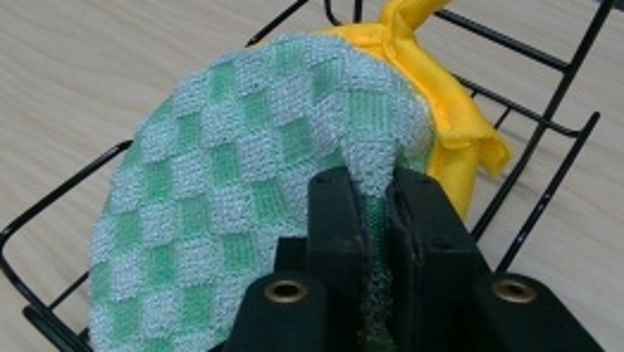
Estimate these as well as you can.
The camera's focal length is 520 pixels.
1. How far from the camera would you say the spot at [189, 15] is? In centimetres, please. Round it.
About 34 centimeters.
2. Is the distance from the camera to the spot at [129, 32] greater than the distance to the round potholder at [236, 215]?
yep
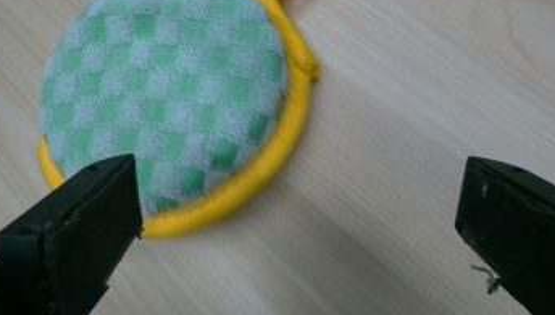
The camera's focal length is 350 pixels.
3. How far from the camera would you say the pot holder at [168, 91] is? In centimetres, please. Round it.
About 13 centimeters.
